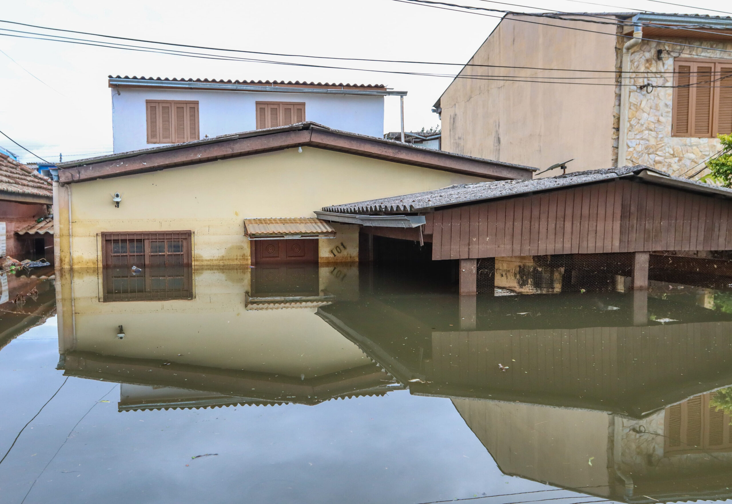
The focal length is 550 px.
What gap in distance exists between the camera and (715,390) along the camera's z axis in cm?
518

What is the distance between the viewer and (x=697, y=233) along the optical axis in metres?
10.3

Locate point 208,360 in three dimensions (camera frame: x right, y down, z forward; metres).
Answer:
(-1.81, 1.24, 6.25)

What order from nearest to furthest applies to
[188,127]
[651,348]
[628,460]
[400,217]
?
1. [628,460]
2. [651,348]
3. [400,217]
4. [188,127]

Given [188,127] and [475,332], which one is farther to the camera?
[188,127]

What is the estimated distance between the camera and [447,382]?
5.52m

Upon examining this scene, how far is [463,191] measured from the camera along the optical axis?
11023 mm

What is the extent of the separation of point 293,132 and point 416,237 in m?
5.80

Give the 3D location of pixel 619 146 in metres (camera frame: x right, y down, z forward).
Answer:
(6.18, -2.58, 13.28)

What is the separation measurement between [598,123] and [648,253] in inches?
187

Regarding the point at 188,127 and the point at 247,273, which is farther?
the point at 188,127

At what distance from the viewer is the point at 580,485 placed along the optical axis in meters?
3.59

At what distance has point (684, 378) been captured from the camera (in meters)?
5.53

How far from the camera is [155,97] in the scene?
54.4 feet

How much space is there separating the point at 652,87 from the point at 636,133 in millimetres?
1148

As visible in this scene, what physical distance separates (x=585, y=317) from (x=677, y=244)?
3449 mm

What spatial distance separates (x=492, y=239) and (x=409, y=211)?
1.68 meters

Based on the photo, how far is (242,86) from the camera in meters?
16.7

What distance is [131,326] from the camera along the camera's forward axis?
7863 millimetres

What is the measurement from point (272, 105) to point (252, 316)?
1052cm

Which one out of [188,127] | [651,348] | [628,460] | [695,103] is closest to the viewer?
[628,460]

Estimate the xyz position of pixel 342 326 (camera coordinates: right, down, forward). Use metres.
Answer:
(-0.34, 1.09, 7.94)

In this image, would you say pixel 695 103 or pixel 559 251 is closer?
pixel 559 251
